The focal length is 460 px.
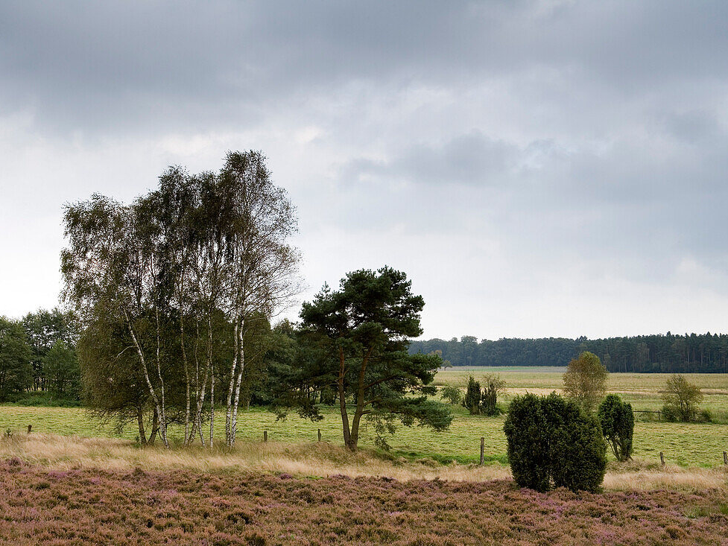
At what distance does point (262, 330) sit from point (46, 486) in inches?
485

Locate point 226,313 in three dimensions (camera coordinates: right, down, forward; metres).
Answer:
(-6.80, 2.01, 22.94)

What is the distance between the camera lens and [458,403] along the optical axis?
198 ft

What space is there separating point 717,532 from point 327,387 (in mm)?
20336

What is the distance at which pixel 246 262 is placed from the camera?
22.6 metres

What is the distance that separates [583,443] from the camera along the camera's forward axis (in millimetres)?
13809

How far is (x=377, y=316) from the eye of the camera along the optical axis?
2407 cm

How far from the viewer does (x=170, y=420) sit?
23656mm

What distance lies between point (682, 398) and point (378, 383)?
42.2 meters

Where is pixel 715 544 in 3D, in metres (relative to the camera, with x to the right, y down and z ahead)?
(7.21, 5.58, 9.27)

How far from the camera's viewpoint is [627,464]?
21.8 metres

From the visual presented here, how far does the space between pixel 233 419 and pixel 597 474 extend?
53.1 ft

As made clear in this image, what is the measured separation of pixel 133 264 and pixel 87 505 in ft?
45.7

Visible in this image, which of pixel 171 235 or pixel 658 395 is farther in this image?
pixel 658 395

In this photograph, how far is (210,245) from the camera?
23021 millimetres

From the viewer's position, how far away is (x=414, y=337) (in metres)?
24.3

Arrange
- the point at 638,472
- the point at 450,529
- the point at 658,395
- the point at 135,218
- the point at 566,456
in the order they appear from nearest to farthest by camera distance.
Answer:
the point at 450,529 < the point at 566,456 < the point at 638,472 < the point at 135,218 < the point at 658,395

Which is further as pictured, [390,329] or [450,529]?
[390,329]

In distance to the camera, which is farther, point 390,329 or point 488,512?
point 390,329

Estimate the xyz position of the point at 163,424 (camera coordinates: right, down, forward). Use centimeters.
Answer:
(-965, 734, 2234)

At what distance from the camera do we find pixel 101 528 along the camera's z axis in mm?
9389

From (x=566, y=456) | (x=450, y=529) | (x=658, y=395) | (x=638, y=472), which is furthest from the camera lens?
(x=658, y=395)

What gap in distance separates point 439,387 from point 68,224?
6464 centimetres
